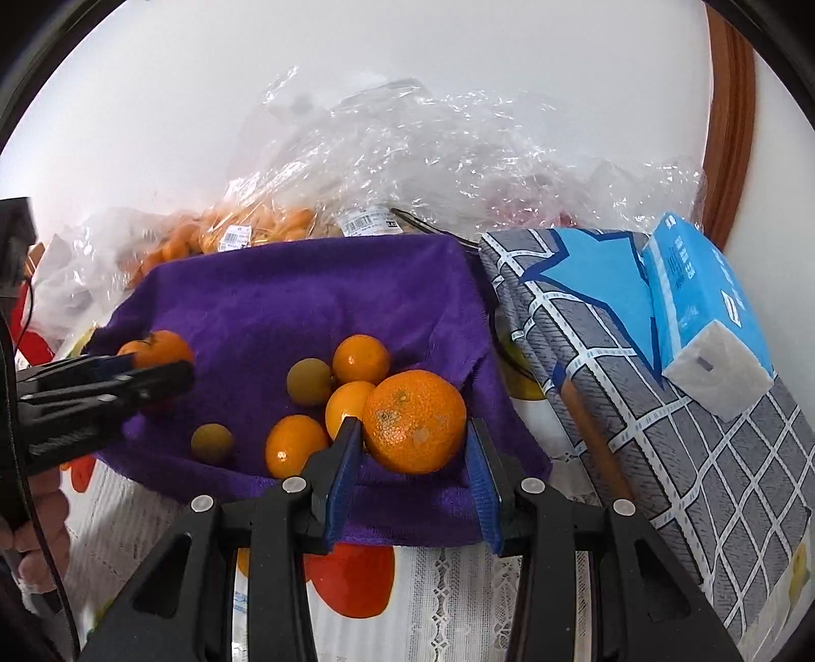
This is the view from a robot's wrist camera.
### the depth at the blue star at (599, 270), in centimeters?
~19.9 centimeters

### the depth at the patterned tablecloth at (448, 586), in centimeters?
~11.0 centimeters

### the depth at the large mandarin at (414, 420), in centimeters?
~10.6 centimeters

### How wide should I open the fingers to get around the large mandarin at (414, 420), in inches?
~1.5 inches

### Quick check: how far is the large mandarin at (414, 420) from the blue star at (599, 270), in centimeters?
~18.6 centimeters

